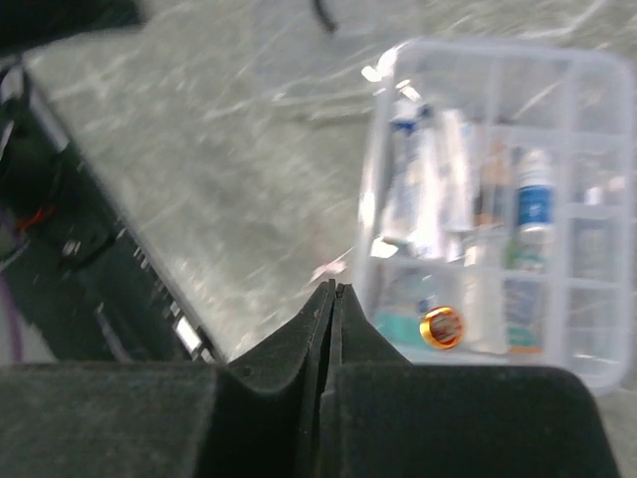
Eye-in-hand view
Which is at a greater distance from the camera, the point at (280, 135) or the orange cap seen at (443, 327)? point at (280, 135)
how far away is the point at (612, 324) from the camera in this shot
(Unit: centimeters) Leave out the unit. 23
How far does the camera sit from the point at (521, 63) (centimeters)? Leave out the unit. 27
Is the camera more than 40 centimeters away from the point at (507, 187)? No.
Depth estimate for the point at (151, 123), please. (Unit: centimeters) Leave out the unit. 45
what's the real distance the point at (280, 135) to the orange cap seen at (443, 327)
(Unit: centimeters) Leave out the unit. 25
